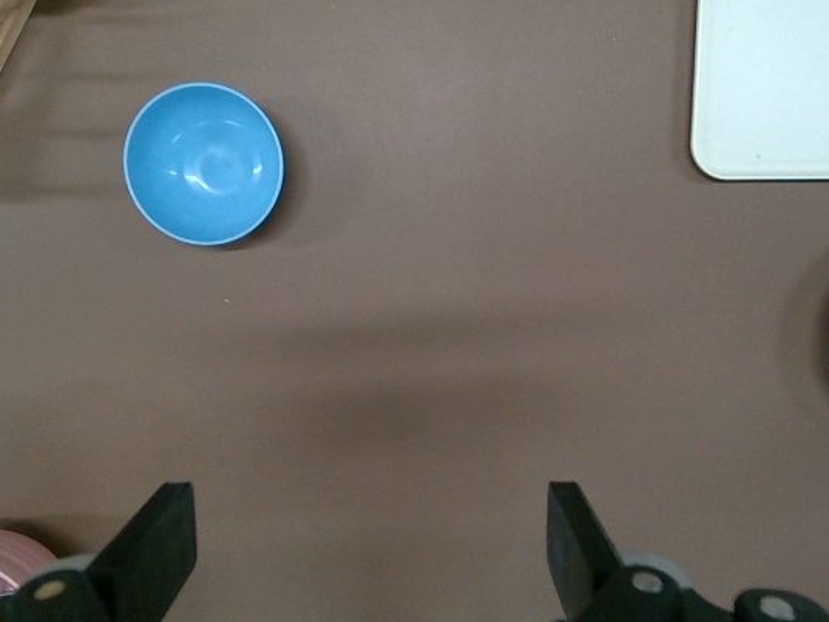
### Tell me whether the hand should shift up or down, as the wrist camera sees it, to point at the blue bowl at column 201, row 147.
Up, toward the blue bowl at column 201, row 147.

### Would the hand remain short of the blue bowl at column 201, row 147 following a 0.58 metres forward move along its axis? Reply YES or NO.
NO

### How far laterally do the gripper fingers have to travel to be aligned with the blue bowl at column 201, row 147? [m]
Best guess: 0.176 metres left.

